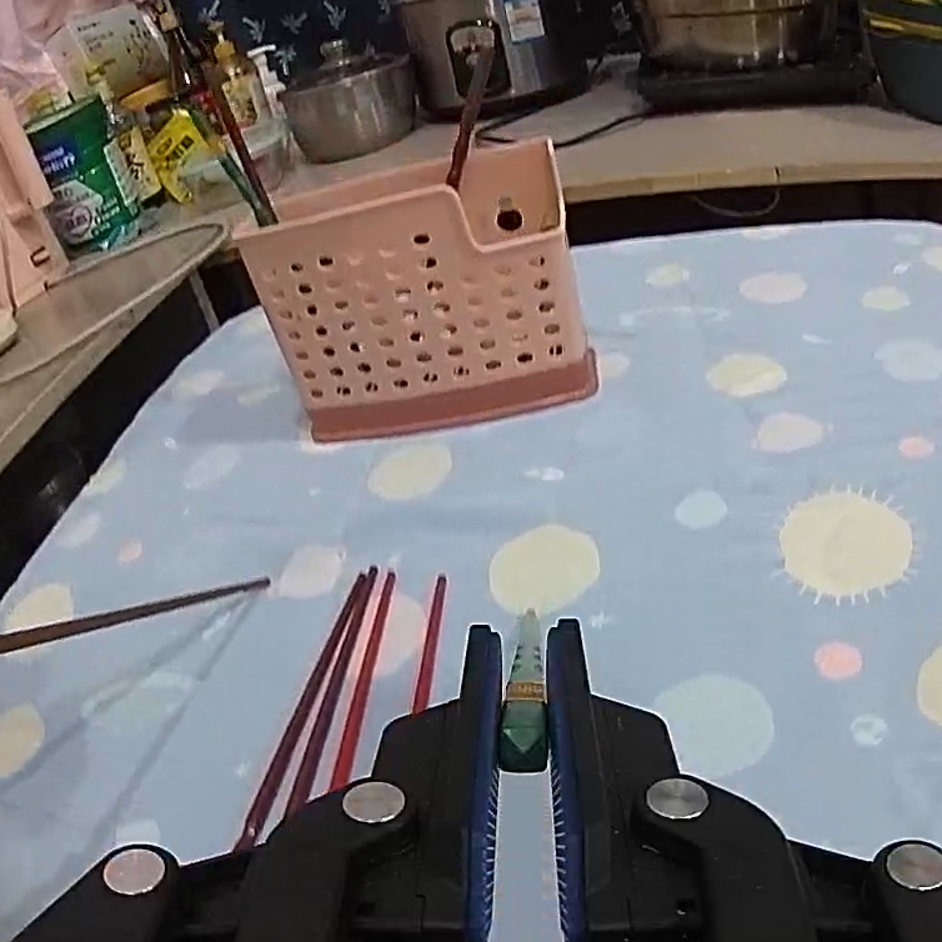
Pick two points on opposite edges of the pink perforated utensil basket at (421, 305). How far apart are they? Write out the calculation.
True size ≈ 16.0 cm
Edge pixels: (388, 172), (444, 427)
Size in pixels = √((444 − 388)² + (427 − 172)²) = 261 px
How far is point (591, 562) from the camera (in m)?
0.35
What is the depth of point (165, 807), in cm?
28.8
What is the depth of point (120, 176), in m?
0.88
